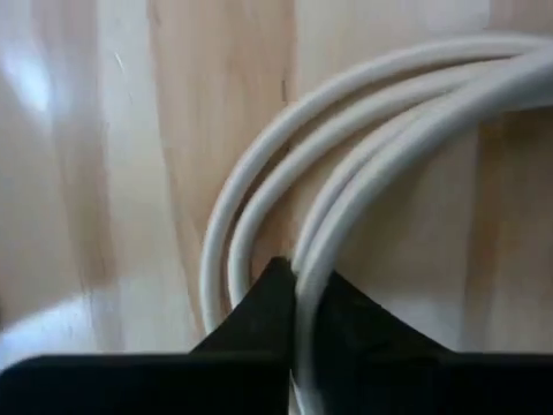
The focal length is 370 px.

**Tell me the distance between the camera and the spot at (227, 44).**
About 0.116 meters from the camera.

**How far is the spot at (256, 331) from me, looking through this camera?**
Roughly 0.065 meters.

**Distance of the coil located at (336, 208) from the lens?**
0.088 meters or so.

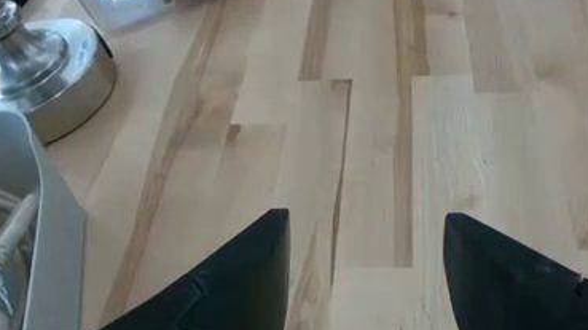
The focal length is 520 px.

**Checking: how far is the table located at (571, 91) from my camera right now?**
That's 0.348 meters.

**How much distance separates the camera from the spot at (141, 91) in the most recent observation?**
0.428 meters.

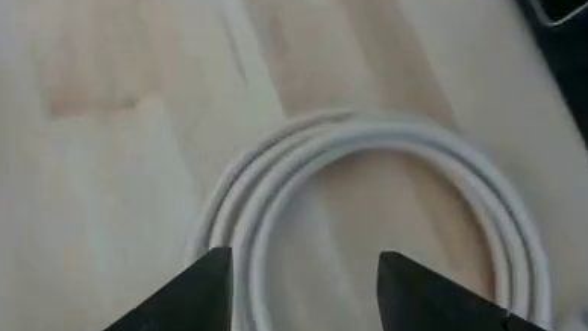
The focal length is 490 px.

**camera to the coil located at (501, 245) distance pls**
The coil located at (501, 245) sits about 0.222 meters away.

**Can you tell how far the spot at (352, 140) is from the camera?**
It's about 0.215 meters away.

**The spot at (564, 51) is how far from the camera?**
The spot at (564, 51) sits about 0.271 meters away.

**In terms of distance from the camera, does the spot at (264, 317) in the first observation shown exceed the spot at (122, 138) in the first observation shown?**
Nope

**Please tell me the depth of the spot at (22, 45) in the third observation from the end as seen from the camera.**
Approximately 0.131 meters.

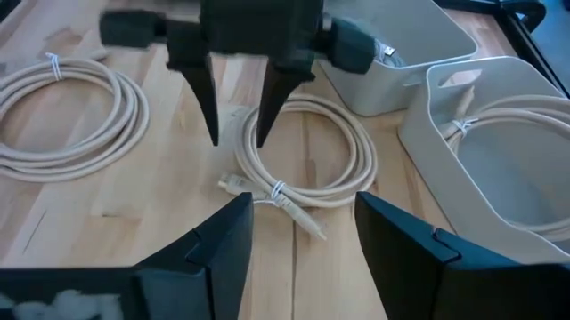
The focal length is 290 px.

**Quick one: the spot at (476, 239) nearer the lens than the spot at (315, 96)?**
Yep

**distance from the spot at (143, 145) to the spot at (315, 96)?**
Best guess: 0.187 meters.

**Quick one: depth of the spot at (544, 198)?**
0.296 meters, roughly.

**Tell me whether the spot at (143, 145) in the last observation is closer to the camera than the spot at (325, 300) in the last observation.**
Nope

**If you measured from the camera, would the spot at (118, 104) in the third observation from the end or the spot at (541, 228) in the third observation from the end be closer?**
The nearer one is the spot at (541, 228) in the third observation from the end.

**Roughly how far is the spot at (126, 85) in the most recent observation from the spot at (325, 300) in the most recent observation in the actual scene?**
Approximately 0.289 meters.

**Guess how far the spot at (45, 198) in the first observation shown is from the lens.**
I'd estimate 0.141 meters.

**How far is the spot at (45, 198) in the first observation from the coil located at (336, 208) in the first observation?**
Close to 0.117 meters.

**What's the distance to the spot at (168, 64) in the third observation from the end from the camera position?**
Approximately 0.444 meters.

